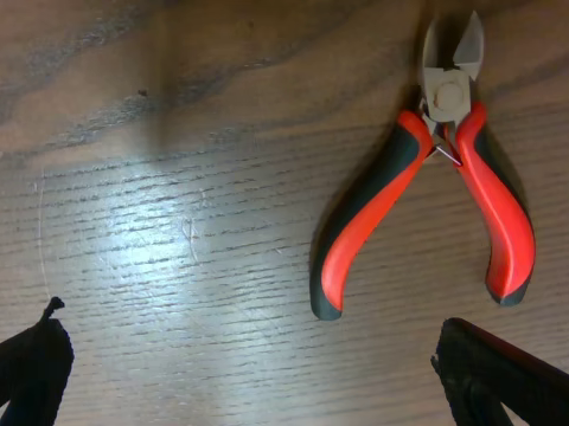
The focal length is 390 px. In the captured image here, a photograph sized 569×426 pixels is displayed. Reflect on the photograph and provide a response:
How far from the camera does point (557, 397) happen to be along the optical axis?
2.57 inches

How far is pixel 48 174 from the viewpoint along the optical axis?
0.125m

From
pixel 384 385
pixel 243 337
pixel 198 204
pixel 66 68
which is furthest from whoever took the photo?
pixel 384 385

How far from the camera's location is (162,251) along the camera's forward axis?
0.143 meters

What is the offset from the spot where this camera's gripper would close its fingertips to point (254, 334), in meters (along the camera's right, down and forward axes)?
(-0.004, 0.018, 0.071)

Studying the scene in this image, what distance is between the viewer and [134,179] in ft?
0.421

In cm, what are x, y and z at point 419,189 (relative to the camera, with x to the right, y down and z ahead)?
(4.7, -0.8, 13.9)

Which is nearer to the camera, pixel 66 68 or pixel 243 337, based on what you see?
pixel 66 68

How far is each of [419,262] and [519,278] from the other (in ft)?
0.110

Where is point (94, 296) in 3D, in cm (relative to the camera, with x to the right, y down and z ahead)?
(-7.8, 3.4, 15.0)

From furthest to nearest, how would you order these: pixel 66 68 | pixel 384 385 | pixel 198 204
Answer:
pixel 384 385, pixel 198 204, pixel 66 68

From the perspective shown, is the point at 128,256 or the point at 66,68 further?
the point at 128,256

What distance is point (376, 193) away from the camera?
126 mm

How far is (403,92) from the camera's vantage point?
4.84 inches

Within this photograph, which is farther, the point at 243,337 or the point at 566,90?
the point at 243,337

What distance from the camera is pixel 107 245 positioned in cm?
14.0

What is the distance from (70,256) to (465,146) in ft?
0.467

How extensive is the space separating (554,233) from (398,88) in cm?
8.6

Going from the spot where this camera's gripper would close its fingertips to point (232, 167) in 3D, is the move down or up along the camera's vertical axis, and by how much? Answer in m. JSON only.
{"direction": "up", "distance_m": 0.050}

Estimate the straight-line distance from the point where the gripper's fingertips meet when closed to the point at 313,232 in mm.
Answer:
60

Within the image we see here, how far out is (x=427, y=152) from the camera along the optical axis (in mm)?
121

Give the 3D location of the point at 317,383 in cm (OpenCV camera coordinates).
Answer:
(1.5, 8.1, 18.3)

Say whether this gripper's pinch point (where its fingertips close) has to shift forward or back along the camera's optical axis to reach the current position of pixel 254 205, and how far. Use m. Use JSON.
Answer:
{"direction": "forward", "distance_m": 0.042}

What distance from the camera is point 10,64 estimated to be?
0.108m

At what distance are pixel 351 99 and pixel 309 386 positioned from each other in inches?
5.23

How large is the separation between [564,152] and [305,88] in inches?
3.59

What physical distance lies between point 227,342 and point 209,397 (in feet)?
0.123
